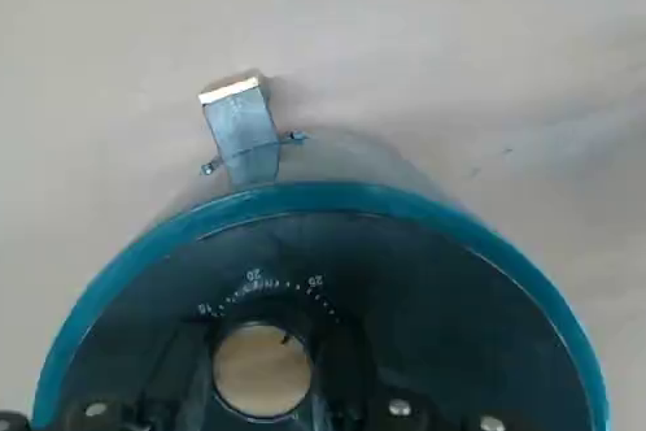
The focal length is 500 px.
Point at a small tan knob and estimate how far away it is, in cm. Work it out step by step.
Position in the image: (260, 368)
Endpoints: (262, 323), (262, 416)
Apparent size = 416 − 323 = 93 px
Physical size ≈ 2.9 cm
Depth = focal length × physical size / apparent size = 500 × 2.9 / 93 = 15.6 cm
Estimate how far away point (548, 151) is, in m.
0.42
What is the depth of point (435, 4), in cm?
40.2
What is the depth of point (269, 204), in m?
0.16
